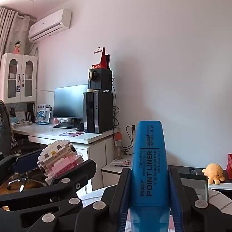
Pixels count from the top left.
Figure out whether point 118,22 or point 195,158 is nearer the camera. The nearer to the camera, of point 195,158 and point 118,22, is point 195,158.
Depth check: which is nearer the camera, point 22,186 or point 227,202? From the camera's viewpoint, the closer of point 22,186 and point 227,202 is point 227,202.
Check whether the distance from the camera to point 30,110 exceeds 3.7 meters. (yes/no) no
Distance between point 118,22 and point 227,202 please Point 118,22 and point 227,202 are 1.92 meters apart.
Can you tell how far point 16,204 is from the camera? Measured from the camera, point 16,204 is 0.09 meters away.
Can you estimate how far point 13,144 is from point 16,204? A straight line from point 16,204 to point 13,144 would be 1.85 meters long.
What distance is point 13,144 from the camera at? Point 13,144 appears at a camera distance of 1.58 meters.
